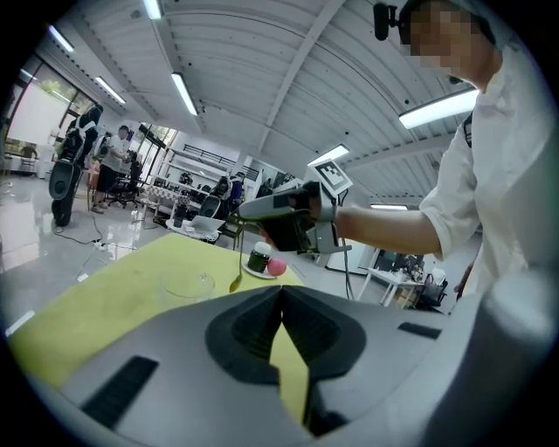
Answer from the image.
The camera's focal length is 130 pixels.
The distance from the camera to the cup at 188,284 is 16 centimeters.
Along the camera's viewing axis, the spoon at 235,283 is 34 centimeters out.
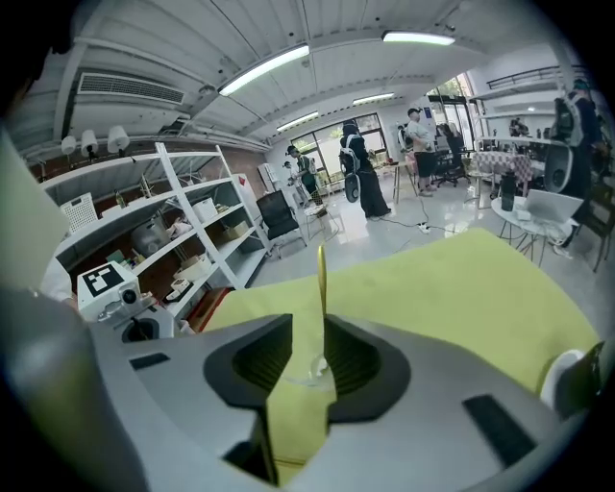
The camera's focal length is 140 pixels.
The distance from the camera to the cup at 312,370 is 17 centimeters.
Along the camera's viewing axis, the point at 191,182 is 122 centimeters out.
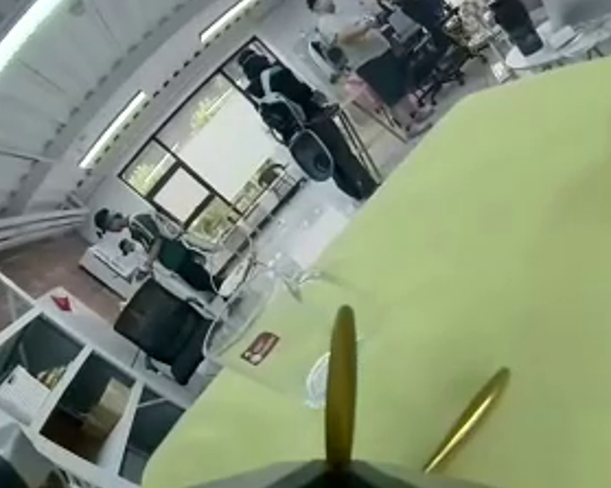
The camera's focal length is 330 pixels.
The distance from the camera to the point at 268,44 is 427 centimeters.
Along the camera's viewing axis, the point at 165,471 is 35 centimeters out.
